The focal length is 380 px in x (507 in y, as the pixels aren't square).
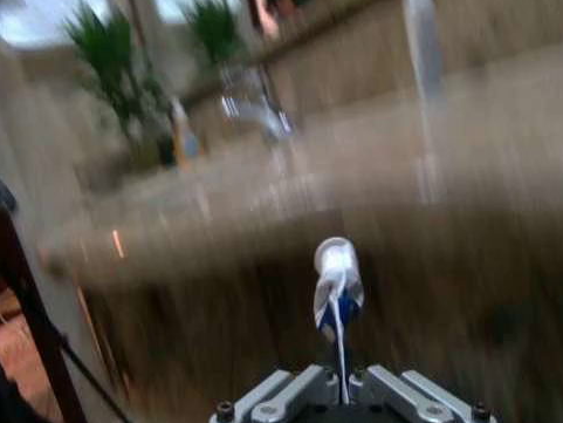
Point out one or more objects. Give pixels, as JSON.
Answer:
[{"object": "slim white tube", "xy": [336, 282]}]

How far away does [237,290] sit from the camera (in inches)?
14.86

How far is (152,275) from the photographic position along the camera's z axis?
424mm

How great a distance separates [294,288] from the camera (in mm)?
345

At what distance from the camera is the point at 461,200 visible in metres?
0.223
